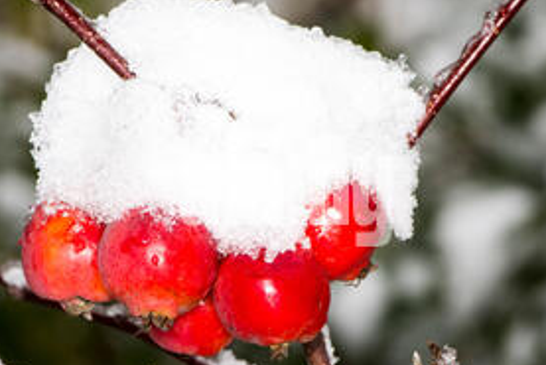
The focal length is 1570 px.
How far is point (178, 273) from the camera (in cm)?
16.2
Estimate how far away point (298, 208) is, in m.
0.164
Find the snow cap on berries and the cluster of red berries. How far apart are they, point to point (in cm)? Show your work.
Snow cap on berries: pixel (225, 121), depth ~ 16.3 cm
Cluster of red berries: pixel (196, 271), depth ~ 16.3 cm
Offset across the image ~ 1.6 cm
Depth offset = 16.3 - 16.3 = 0.0 cm
Distance = sqrt(offset across the image**2 + depth offset**2) = sqrt(1.6**2 + 0.0**2) = 1.6 cm
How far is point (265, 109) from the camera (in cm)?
16.3
